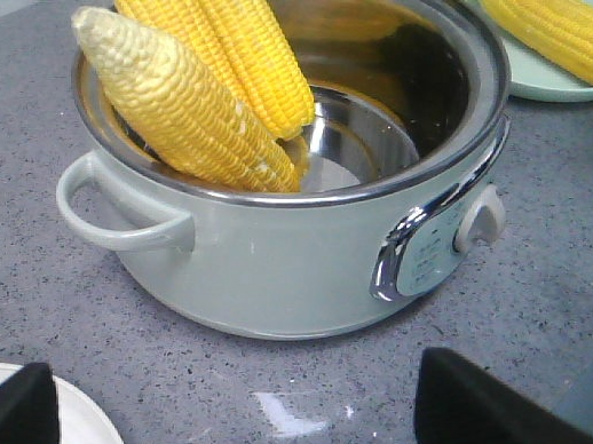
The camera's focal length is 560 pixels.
Question: which direction should the robot hand go, and how much, to face the corn near [165, 92] straight on
Answer: That's 26mm left and 47mm up.

Question: which direction should the robot hand go, and how much, to face the pot straight on
Answer: That's 116mm right and 40mm up.

Question: Approach-axis distance from fingertips to the pot, please.
Answer: Something like 284mm.

Question: If I'm looking through this camera, how far away is the corn near [165, 92]?
Answer: The camera is 224mm from the corn near [165, 92].

